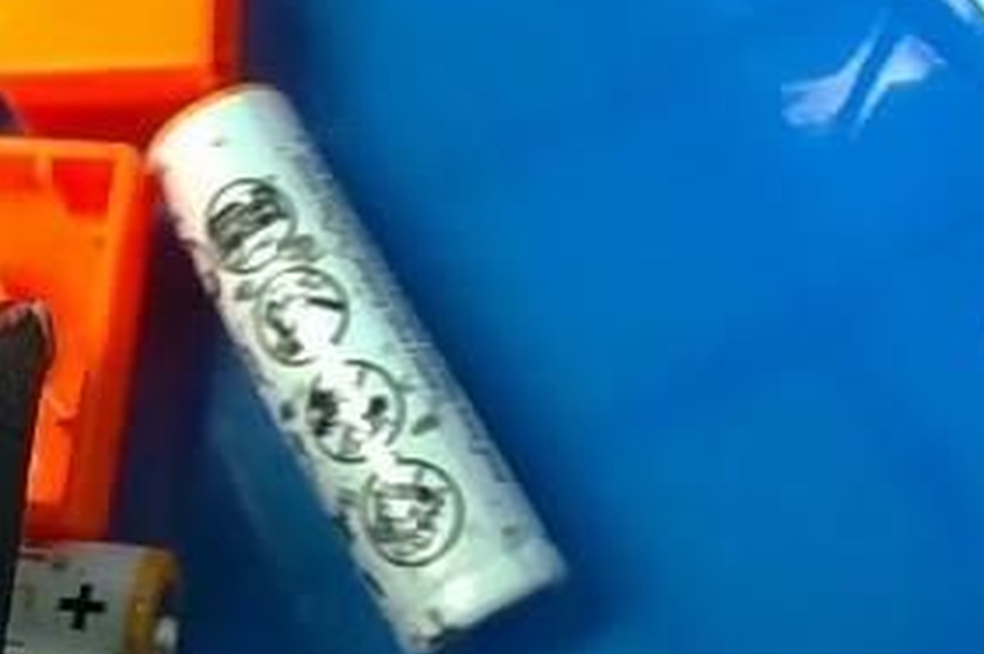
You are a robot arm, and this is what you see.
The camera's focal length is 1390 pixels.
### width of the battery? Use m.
0.015

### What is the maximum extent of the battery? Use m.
0.050

